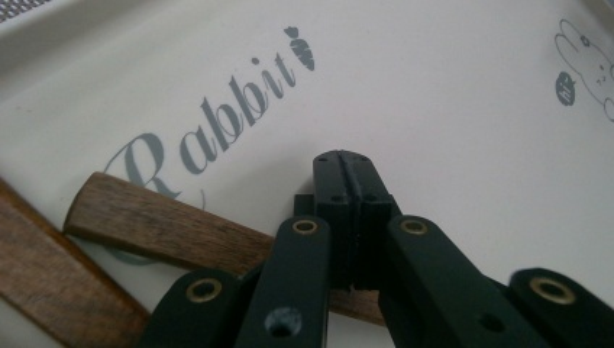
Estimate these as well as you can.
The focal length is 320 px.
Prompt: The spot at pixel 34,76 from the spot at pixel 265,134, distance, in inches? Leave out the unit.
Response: 2.6

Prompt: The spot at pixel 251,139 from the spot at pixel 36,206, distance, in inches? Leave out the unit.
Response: 2.4

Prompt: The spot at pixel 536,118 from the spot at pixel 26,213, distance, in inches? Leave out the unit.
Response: 9.2

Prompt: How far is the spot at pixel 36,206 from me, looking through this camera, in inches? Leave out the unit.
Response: 3.1

